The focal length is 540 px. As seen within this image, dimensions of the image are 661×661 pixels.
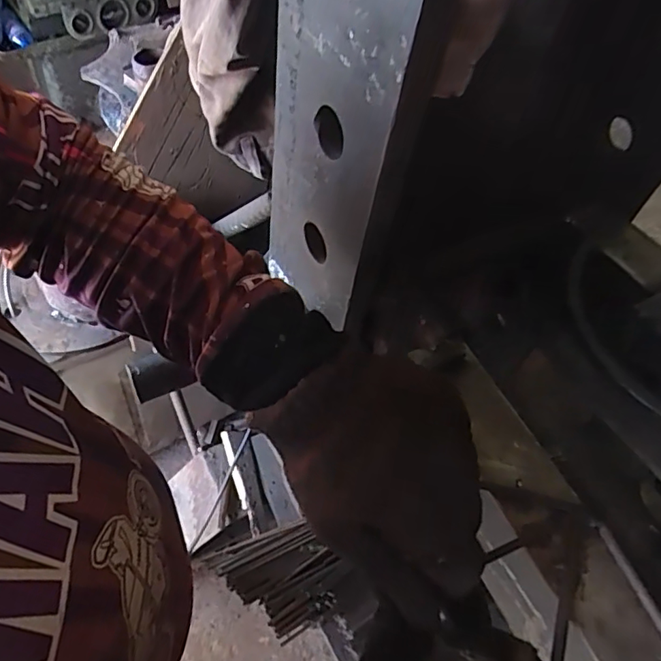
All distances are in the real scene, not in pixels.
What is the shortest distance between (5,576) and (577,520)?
313 millimetres

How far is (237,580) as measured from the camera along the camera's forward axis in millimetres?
797

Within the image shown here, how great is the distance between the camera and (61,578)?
23.4 cm

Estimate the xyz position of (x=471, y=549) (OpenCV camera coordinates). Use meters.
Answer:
(0.059, 0.096, 0.256)

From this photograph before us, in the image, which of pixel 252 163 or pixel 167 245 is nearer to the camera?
pixel 167 245

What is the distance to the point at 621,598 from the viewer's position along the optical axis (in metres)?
0.333

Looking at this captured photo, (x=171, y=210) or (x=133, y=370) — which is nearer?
(x=171, y=210)

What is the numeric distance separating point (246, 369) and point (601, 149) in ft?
1.319

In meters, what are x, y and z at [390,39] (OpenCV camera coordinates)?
(0.024, -0.129, 0.238)

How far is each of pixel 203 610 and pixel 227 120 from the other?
106.6 cm

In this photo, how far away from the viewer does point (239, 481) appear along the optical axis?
1.033m

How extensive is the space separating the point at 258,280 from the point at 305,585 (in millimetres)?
636

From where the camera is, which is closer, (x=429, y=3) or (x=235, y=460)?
(x=429, y=3)

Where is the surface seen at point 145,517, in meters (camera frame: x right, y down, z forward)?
(-0.110, 0.108, 0.304)

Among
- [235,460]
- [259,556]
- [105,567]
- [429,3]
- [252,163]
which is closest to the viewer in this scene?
[429,3]

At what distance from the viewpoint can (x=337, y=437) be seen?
266 mm

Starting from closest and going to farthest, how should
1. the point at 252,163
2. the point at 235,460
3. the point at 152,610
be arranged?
the point at 152,610, the point at 252,163, the point at 235,460

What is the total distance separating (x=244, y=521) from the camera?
1.021 meters

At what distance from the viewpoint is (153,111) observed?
543mm

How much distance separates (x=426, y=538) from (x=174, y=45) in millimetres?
519

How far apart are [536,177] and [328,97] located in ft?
0.952

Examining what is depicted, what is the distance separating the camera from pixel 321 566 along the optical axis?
32.15 inches

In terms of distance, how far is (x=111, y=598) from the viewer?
26.2 centimetres
